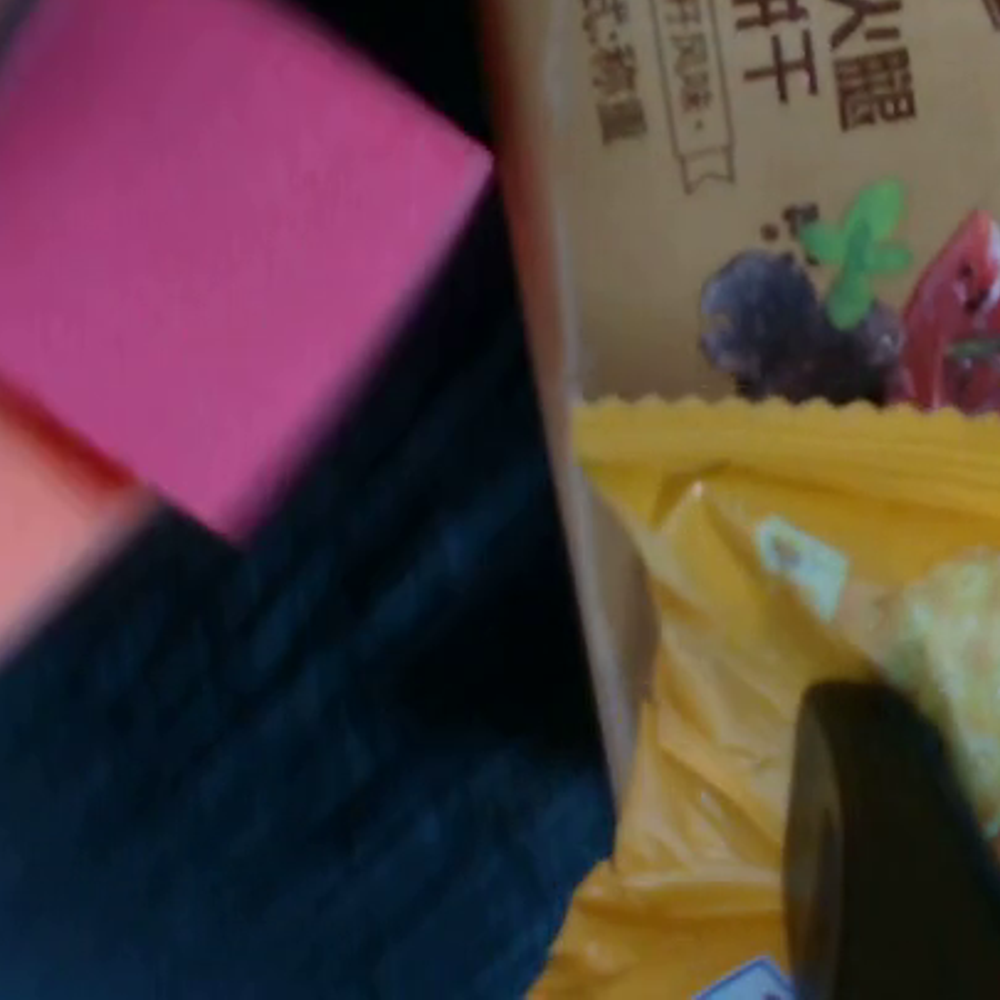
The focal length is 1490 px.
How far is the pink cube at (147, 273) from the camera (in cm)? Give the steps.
Physical span ≈ 3.8 cm
Opposite edges: (51, 416), (314, 25)
Span in the image = √((314 − 51)² + (416 − 25)²) = 471 px
Depth = focal length × physical span ÷ span in the image = 1490 × 3.8 ÷ 471 = 12.0 cm
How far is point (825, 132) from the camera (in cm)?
12.7
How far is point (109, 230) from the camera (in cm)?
12.2
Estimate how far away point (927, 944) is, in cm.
7.8
